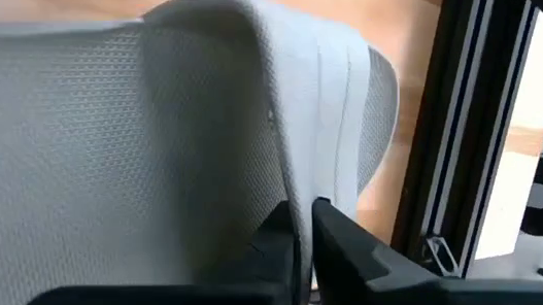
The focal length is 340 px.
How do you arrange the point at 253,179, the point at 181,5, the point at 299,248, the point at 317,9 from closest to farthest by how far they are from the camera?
the point at 299,248, the point at 181,5, the point at 253,179, the point at 317,9

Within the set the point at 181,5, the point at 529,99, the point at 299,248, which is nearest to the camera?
the point at 299,248

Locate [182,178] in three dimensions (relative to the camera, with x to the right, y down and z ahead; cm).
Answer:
(-3.4, 1.0, 12.8)

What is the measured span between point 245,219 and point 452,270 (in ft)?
0.51

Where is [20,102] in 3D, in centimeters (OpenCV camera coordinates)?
(-7.6, -1.5, 10.1)

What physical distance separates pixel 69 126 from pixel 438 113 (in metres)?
0.20

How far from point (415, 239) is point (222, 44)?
0.590 ft

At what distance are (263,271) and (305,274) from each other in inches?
1.07

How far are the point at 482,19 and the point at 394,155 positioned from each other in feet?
0.33

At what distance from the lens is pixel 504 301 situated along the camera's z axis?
0.04 metres

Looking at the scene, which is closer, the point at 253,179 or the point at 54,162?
the point at 54,162

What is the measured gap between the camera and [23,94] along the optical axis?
101mm

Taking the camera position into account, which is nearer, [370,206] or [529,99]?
[370,206]

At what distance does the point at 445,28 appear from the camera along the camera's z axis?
0.21 m

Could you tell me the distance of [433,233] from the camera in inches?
8.74

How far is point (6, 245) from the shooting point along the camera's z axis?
0.10 m

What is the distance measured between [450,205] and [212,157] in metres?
0.18

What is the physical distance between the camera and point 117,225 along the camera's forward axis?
120 mm

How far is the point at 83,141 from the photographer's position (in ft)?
0.36

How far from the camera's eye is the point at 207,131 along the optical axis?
126mm

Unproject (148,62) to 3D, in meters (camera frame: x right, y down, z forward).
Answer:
(-0.042, -0.031, 0.114)

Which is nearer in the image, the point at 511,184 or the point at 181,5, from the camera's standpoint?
the point at 181,5

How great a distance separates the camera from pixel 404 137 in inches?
8.46
